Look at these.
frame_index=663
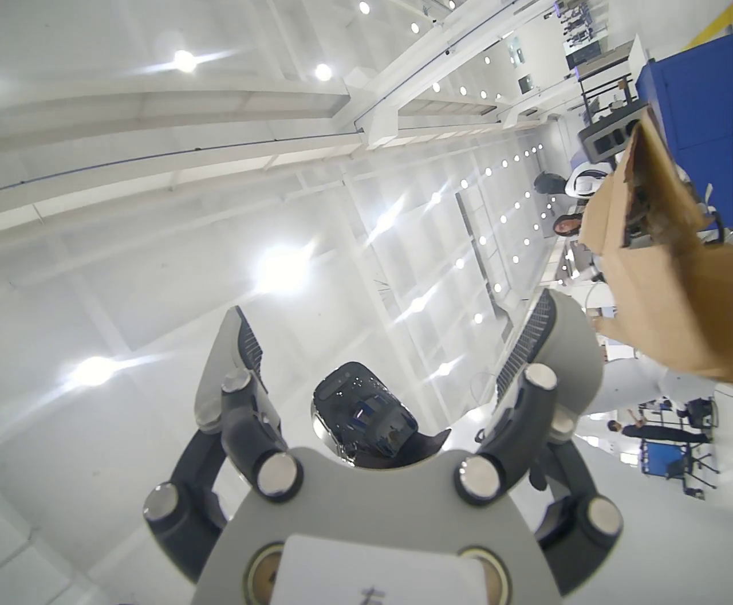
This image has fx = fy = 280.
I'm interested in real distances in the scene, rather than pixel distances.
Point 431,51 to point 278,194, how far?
They're about 321 cm apart.
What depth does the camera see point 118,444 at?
Estimated at 266 cm.
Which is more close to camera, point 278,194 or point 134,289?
Point 134,289, I think.
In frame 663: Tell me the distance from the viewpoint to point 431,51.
Depth: 406 cm.
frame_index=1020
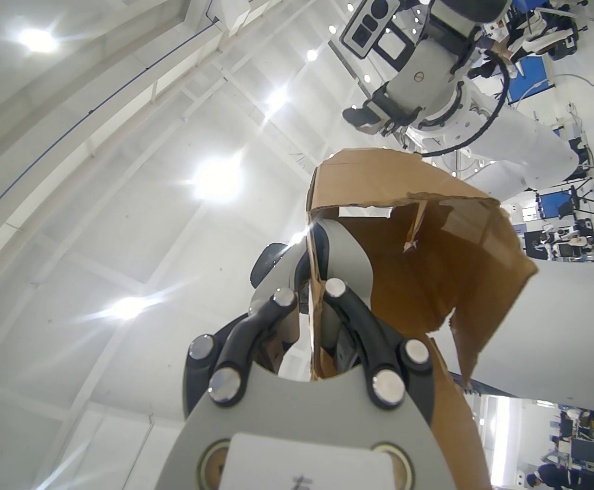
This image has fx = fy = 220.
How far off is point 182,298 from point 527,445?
Straight line: 621 cm.
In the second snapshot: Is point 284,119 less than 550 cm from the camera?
yep
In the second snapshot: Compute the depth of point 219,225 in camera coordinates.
Close to 372 cm.
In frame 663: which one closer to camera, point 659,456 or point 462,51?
Closer: point 659,456
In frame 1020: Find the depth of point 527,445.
That's 322 cm.
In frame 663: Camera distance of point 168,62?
Somewhere near 284 cm.
